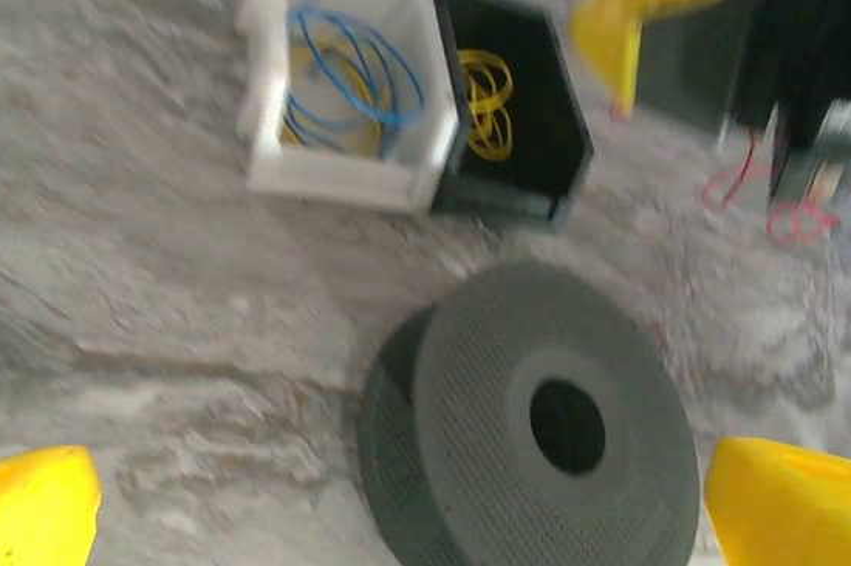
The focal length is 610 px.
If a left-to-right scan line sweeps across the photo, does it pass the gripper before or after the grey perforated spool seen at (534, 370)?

Before.

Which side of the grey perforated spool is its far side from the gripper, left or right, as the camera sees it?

Right.

